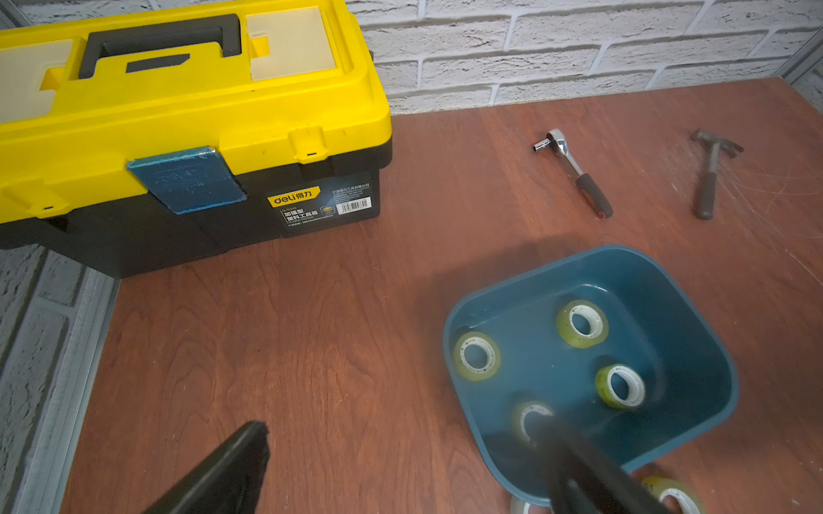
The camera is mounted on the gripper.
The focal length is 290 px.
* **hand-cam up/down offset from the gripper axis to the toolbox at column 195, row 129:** up: 7.4 centimeters
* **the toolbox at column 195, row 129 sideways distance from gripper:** left: 16.3 centimeters
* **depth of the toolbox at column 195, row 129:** 22.4 centimeters
